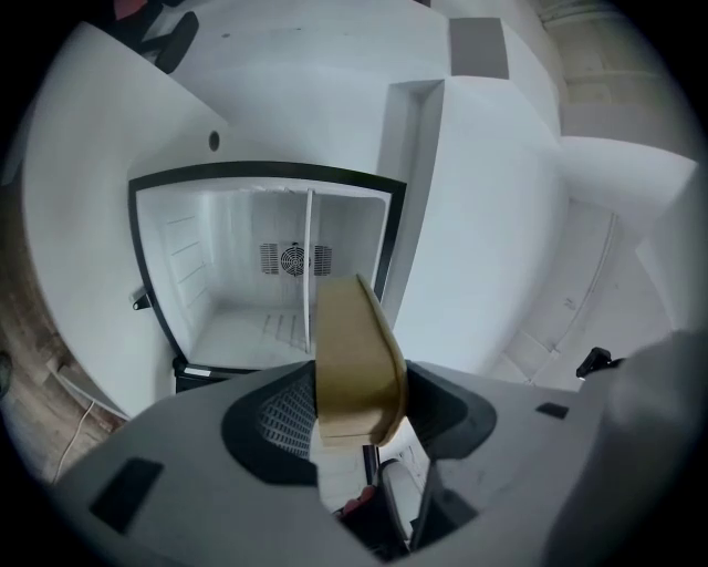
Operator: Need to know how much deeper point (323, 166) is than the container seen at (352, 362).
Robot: 111 millimetres
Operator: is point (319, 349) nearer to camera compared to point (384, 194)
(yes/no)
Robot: yes
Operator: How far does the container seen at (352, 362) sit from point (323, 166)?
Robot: 232 millimetres
